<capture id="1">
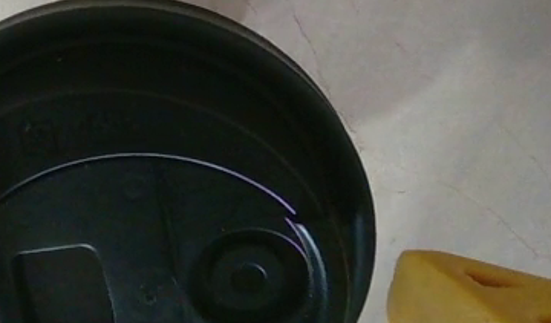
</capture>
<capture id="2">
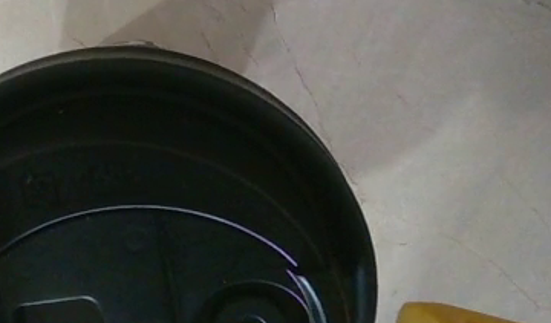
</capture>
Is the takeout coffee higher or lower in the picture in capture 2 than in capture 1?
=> lower
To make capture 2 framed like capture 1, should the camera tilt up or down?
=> down
